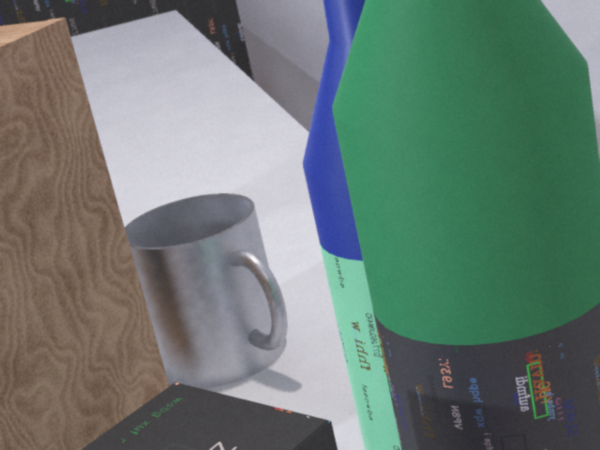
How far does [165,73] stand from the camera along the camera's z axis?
1584 mm

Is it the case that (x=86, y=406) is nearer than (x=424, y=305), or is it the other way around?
(x=424, y=305)

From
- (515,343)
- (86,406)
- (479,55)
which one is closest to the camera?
(479,55)

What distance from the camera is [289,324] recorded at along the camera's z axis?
792 mm

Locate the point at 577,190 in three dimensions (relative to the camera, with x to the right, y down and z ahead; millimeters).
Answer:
(90, -11, 383)

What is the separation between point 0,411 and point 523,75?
0.336 metres

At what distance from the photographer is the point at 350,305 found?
50.4 cm

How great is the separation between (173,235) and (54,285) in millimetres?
173

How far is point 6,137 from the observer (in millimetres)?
584

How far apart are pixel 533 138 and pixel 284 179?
712mm

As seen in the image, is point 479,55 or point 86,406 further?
point 86,406

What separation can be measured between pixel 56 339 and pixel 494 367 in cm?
29.5

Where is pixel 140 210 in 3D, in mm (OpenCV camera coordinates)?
(-147, -13, 1077)

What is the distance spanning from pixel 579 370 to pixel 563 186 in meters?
0.067

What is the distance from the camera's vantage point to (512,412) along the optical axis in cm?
39.9

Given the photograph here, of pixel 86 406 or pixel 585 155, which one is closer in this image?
pixel 585 155

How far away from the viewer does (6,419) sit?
1.914 feet

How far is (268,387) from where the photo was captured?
28.23 inches

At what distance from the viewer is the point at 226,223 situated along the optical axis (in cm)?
77.7

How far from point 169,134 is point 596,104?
0.618 meters

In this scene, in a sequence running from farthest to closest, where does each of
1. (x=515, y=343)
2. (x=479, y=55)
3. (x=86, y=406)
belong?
(x=86, y=406) > (x=515, y=343) > (x=479, y=55)

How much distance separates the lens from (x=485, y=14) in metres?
0.366

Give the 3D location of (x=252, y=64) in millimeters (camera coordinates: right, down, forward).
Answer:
(-84, -285, 2079)
